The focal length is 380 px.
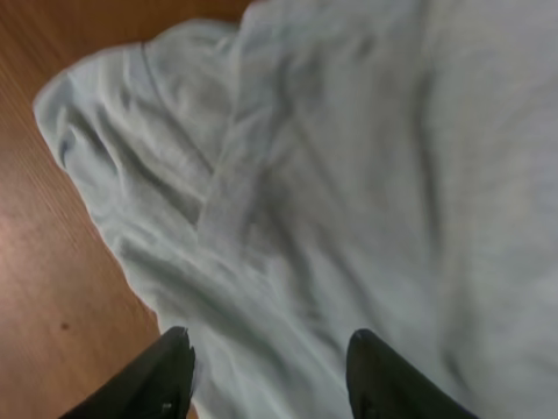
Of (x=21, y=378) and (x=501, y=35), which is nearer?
(x=21, y=378)

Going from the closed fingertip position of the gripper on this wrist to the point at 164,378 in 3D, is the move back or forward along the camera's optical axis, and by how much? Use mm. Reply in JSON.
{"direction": "back", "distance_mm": 23}

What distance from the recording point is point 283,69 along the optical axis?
197mm

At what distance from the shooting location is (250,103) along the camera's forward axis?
0.19 m

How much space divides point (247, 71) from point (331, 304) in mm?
122

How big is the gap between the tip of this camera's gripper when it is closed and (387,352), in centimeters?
3.1

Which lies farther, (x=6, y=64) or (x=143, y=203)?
(x=6, y=64)

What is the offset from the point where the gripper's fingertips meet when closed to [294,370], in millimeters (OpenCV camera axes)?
(10, 36, 70)

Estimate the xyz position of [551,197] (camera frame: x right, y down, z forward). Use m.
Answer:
(0.124, -0.006, 0.174)

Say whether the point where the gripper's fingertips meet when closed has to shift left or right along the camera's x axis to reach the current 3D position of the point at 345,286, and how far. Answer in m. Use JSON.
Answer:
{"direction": "right", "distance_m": 0.033}

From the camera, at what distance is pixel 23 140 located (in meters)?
0.20

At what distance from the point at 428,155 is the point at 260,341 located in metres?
0.12

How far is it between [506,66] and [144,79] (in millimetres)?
180

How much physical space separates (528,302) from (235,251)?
5.13 inches

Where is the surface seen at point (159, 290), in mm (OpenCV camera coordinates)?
(-56, 38, 174)

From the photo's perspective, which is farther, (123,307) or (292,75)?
(292,75)

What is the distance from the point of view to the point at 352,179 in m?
0.18

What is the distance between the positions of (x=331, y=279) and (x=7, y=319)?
0.511 ft

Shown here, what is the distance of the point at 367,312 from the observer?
0.17 m

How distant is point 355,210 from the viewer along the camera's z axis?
178mm

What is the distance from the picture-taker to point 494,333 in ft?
0.54

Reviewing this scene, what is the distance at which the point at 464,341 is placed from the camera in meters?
0.16

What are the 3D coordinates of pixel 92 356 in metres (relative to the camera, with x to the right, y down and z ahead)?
(-0.086, 0.068, 0.170)

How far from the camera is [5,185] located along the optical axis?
0.625 ft

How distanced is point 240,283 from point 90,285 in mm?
73
